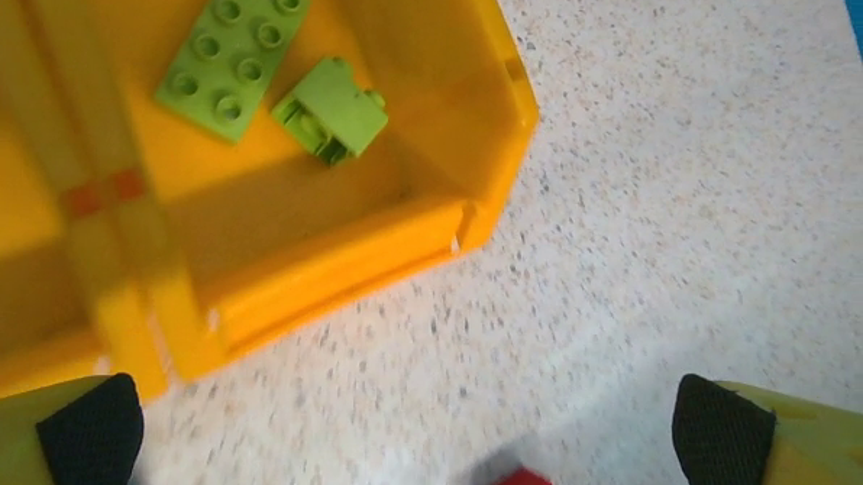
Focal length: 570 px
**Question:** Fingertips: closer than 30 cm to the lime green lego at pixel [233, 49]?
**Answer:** Yes.

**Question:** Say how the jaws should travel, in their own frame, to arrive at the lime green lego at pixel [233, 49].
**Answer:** Left by 6.3 cm, up by 2.9 cm and forward by 13.6 cm.

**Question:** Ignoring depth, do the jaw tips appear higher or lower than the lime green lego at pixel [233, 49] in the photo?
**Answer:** Lower.

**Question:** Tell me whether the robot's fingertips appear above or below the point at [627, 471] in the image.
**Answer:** Above.

